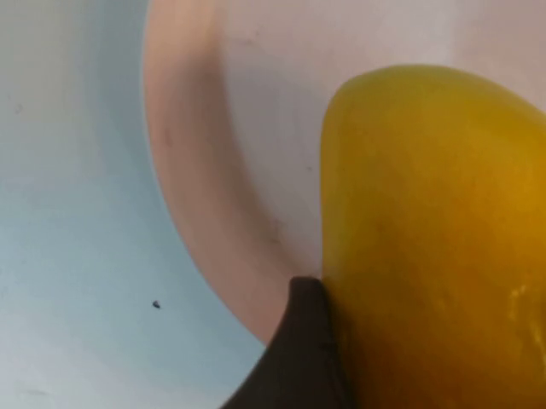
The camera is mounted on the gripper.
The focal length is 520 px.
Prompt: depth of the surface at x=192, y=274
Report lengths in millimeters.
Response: 183mm

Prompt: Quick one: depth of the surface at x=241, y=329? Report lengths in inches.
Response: 7.3in

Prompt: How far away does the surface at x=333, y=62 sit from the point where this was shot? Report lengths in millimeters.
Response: 156mm

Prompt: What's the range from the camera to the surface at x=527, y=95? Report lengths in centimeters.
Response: 15.0cm

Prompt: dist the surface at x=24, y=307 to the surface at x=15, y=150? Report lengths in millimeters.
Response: 59mm

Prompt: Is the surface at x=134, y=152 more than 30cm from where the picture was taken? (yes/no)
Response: No

